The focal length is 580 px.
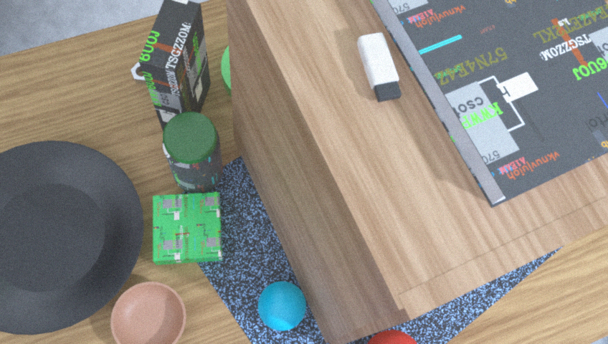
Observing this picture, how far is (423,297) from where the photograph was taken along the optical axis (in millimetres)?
365

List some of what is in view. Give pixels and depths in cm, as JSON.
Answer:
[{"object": "plate", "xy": [63, 234], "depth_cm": 71.5}, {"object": "box", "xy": [187, 228], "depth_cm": 70.8}, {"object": "jar", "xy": [193, 152], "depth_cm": 64.1}, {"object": "ball", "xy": [282, 306], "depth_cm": 65.8}]

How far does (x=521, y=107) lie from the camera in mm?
391

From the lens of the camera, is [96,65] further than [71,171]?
Yes

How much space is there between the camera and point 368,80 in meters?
0.414

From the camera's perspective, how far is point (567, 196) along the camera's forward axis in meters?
0.398

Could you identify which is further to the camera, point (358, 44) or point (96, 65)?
point (96, 65)

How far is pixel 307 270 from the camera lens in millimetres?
629

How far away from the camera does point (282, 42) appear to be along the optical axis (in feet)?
1.372

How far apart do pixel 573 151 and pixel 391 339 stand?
1.145ft

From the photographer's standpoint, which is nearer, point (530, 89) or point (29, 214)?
point (530, 89)

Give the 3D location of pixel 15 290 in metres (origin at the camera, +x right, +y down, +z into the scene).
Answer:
(-0.340, 0.140, 0.686)

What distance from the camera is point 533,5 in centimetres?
42.0

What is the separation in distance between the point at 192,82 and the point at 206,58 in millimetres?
53

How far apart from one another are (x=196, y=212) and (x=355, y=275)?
12.98 inches

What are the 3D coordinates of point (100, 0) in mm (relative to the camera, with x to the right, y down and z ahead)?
(-673, -567, 1921)

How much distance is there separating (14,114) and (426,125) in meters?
0.589

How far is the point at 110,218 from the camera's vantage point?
72.3 centimetres
